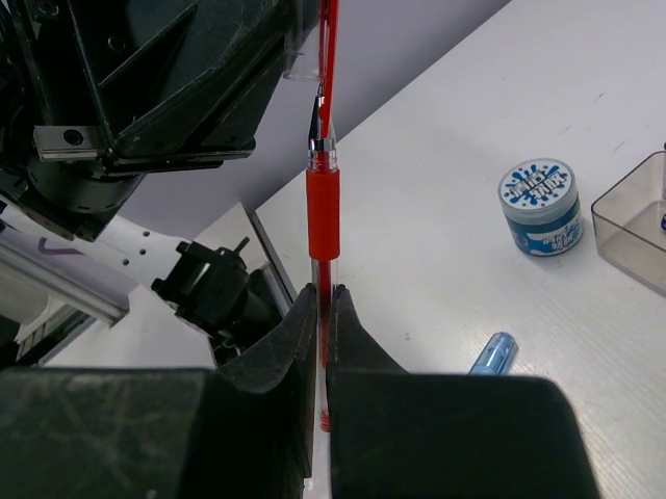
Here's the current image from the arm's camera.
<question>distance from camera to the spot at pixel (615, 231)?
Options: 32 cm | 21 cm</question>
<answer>32 cm</answer>
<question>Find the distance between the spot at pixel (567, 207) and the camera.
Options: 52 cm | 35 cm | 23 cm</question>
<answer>35 cm</answer>
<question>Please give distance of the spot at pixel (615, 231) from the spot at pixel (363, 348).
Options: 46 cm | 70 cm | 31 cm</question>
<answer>31 cm</answer>
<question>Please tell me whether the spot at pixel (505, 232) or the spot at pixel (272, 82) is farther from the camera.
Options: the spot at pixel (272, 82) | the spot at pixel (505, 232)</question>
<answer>the spot at pixel (505, 232)</answer>
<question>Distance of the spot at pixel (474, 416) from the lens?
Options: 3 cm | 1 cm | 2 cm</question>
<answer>3 cm</answer>
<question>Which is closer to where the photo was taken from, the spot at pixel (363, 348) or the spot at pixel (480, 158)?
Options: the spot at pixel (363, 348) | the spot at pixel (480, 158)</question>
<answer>the spot at pixel (363, 348)</answer>
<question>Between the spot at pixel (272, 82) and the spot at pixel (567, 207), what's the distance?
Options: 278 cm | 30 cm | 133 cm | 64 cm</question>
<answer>30 cm</answer>
